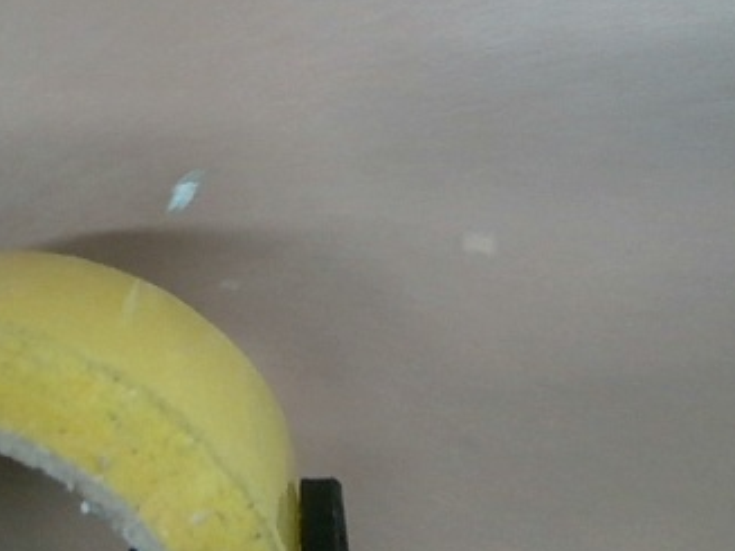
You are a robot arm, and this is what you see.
the roll at pixel (144, 430) distance from lens (centimeters) = 11
distance from camera to the surface at (342, 14) (centimeters) = 18
the surface at (569, 529) range from camera (centimeters) = 21
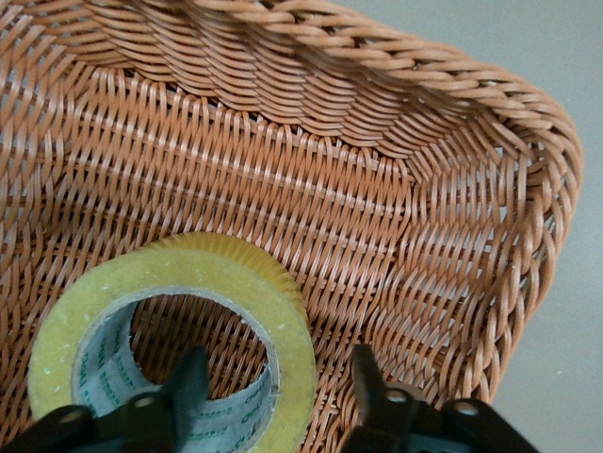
the tape at pixel (282, 320) distance from lens (centimeters) = 13
distance from camera to the surface at (119, 434) (centimeters) = 10
the surface at (485, 366) range from camera (centimeters) = 13
